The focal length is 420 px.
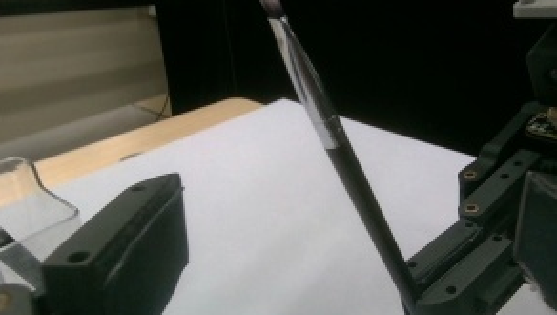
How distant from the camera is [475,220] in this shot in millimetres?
148

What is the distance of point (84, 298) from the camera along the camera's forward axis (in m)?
0.068

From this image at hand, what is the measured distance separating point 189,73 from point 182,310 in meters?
1.240

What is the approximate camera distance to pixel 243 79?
4.911 ft

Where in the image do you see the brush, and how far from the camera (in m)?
(338, 144), 0.092 m

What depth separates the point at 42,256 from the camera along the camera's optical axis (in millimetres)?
218

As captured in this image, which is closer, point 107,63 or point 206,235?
point 206,235

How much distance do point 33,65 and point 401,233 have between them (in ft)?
4.712

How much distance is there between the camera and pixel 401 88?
3.333 feet

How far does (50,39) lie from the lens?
1.429 meters

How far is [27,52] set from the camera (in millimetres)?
1388

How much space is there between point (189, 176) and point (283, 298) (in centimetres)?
19.3

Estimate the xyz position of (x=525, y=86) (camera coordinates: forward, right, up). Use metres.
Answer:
(0.806, 0.503, 0.144)

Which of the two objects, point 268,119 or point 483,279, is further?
point 268,119

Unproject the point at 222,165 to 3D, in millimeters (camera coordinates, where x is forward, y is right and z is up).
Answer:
(461, -61, -9)

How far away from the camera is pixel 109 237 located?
74 millimetres

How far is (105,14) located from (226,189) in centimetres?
138.4

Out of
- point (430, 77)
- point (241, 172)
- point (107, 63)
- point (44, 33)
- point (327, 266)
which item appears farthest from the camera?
point (107, 63)
